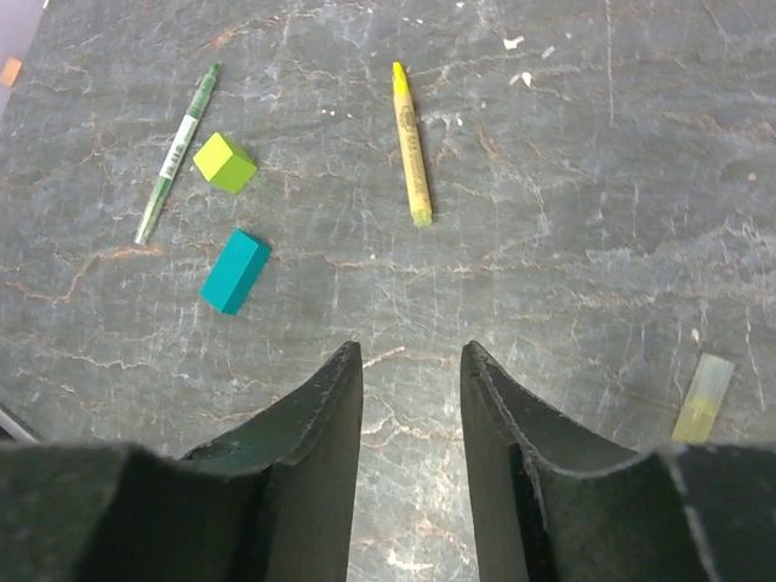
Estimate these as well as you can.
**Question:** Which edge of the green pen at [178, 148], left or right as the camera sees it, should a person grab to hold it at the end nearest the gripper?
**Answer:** Right

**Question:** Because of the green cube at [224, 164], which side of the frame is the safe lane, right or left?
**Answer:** Right

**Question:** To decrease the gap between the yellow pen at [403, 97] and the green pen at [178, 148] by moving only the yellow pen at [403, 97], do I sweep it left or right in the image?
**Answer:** Left

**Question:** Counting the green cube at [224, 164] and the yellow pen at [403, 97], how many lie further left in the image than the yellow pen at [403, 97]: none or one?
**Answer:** One

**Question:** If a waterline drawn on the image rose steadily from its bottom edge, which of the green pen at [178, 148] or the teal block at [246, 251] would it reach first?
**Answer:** The teal block

